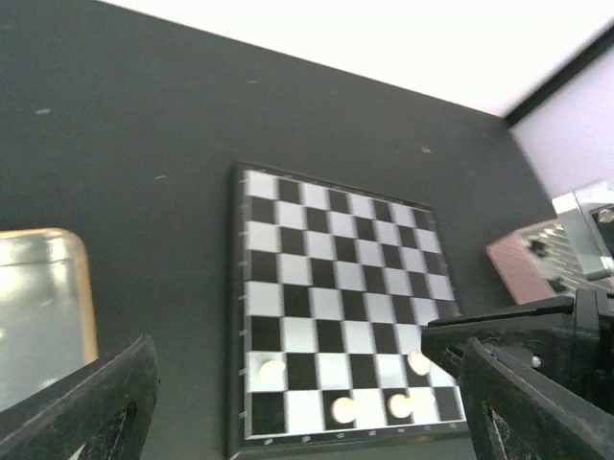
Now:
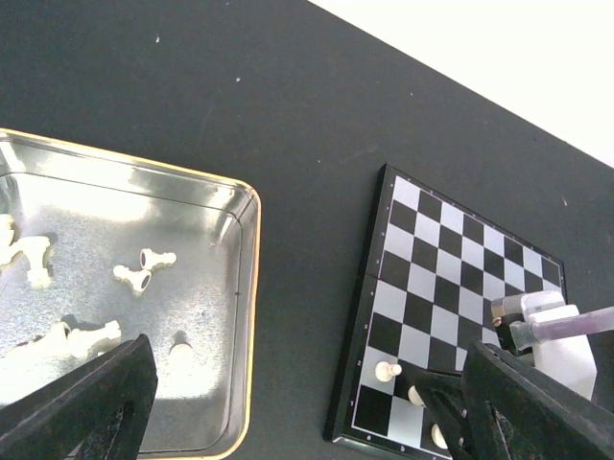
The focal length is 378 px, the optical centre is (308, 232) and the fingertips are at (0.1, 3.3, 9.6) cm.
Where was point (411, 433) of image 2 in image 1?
[311, 420]
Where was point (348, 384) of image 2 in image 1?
[236, 397]
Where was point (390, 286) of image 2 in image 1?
[263, 283]
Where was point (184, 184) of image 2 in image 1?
out of view
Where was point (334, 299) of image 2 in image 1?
[206, 315]
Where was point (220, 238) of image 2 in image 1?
[58, 291]
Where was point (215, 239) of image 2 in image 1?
[51, 294]
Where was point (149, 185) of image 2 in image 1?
out of view
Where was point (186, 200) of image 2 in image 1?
out of view
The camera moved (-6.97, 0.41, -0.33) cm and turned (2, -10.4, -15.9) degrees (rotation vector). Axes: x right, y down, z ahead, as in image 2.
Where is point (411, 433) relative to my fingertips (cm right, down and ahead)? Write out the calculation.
In image 1: (311, 420)
Lens distortion: small
With the camera's turn undone = (311, 420) rotated by (-2, 10.4, 15.9) degrees = (325, 441)
Parallax in x = 325 - 411 = -86 px
Pixels from centre = 325 - 308 = 17 px
Depth = (focal length * move right - pixels from centre * move ahead) / parallax = (378 * (-6.97) - 17 * (-0.33)) / (-86) = (-2634.66 - (-5.61)) / (-86) = -2629.05 / (-86) = 30.6 cm
Right of the camera ~ 8.4 cm
Down from the camera ~ 16.6 cm
Offset = (right, down, depth) - fingertips = (8.4, 16.6, 30.6) - (0.1, 3.3, 9.6) = (8.3, 13.3, 21.0) cm
Would closing now pinch that exact spot? no
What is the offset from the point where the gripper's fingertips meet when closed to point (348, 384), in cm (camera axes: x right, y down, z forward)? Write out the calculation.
In image 1: (236, 397)
Lens distortion: small
With the camera's turn undone = (236, 397) rotated by (-2, 10.4, 15.9) degrees = (261, 391)
Parallax in x = 261 - 348 = -87 px
Pixels from centre = 261 - 308 = -47 px
Depth = (focal length * move right - pixels from centre * move ahead) / parallax = (378 * (-6.97) - (-47) * (-0.33)) / (-87) = (-2634.66 - 15.51) / (-87) = -2650.17 / (-87) = 30.5 cm
Right of the camera ~ 3.3 cm
Down from the camera ~ 12.4 cm
Offset = (right, down, depth) - fingertips = (3.3, 12.4, 30.5) - (0.1, 3.3, 9.6) = (3.2, 9.1, 20.9) cm
Would closing now pinch that exact spot? no
